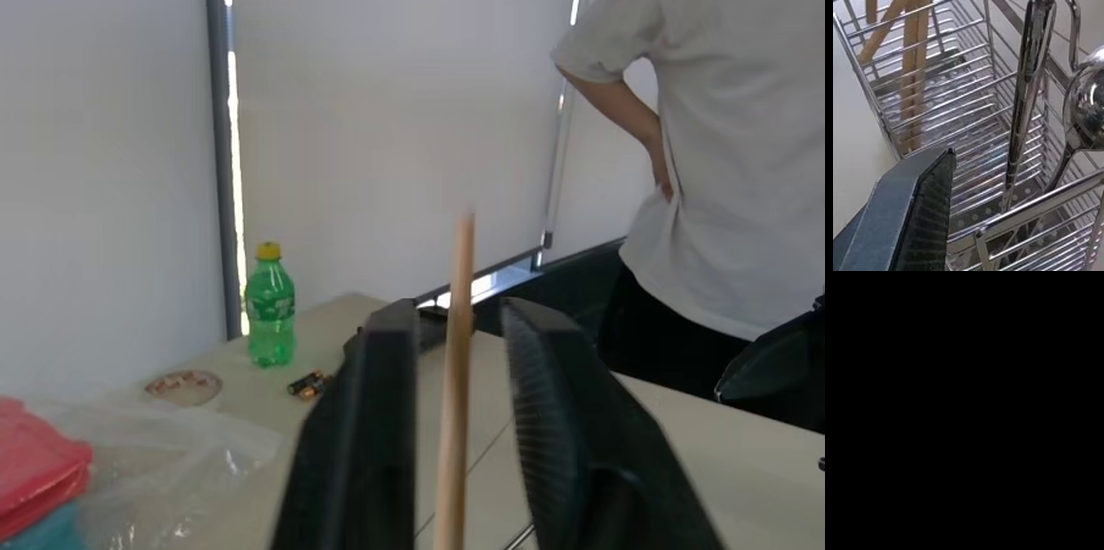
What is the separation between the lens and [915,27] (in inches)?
11.89

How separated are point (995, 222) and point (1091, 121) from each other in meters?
0.055

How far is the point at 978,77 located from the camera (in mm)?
387

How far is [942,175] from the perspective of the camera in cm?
9.0

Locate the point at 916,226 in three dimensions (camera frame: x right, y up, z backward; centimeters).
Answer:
(-0.7, -1.3, -7.1)

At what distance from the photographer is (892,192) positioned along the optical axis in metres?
0.076

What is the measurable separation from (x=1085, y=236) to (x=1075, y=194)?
51 millimetres

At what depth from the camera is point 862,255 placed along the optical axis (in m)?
0.066

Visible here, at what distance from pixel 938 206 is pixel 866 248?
2.1 cm

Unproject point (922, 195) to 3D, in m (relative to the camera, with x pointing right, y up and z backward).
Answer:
(-0.007, -0.009, -0.076)

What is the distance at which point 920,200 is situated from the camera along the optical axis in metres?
0.075

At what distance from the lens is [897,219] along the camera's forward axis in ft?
0.230

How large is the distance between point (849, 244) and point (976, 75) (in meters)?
0.326

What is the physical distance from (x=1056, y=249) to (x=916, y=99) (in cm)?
15.1

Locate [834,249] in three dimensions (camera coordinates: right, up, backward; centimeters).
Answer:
(-1.8, -1.6, -6.8)

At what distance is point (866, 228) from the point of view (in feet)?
0.229

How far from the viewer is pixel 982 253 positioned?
0.561 feet
